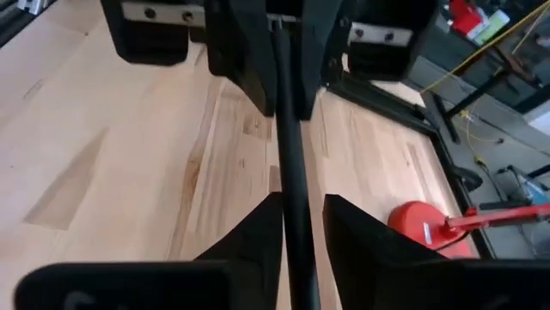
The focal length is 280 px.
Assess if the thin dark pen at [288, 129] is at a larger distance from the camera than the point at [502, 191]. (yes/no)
no
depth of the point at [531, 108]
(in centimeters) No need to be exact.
About 434 centimeters from the camera.
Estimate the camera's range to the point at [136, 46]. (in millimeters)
I'd say 158 millimeters.
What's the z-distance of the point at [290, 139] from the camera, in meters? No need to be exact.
About 0.11 meters.
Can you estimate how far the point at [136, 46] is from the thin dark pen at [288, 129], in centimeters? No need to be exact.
Close to 11 centimeters.
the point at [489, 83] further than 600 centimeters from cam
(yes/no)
no
